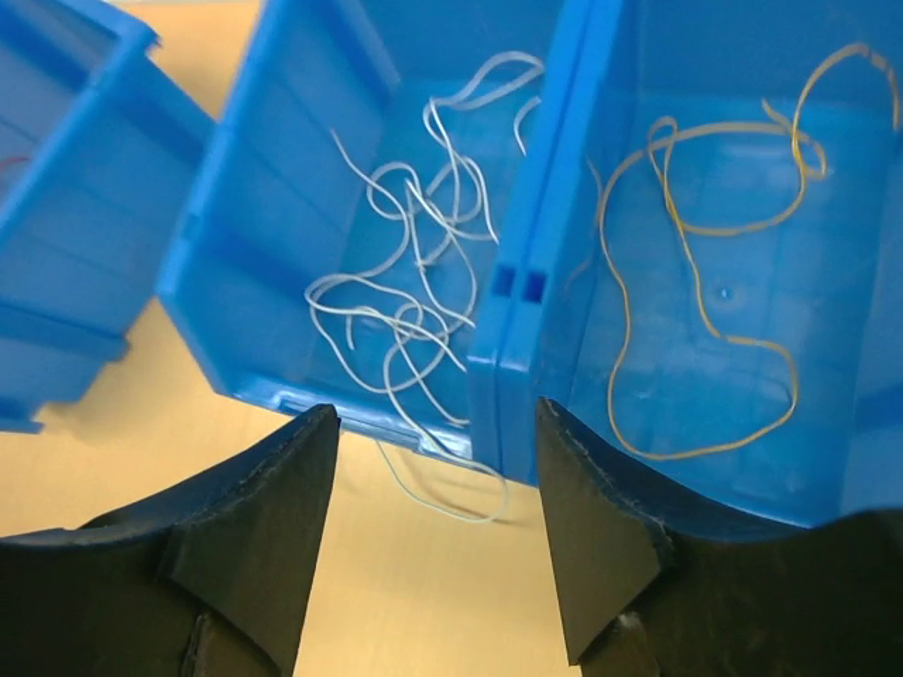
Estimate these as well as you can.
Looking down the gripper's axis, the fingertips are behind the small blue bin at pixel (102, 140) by 7.4 inches.
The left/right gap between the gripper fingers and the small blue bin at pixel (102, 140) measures 7.0 inches left.
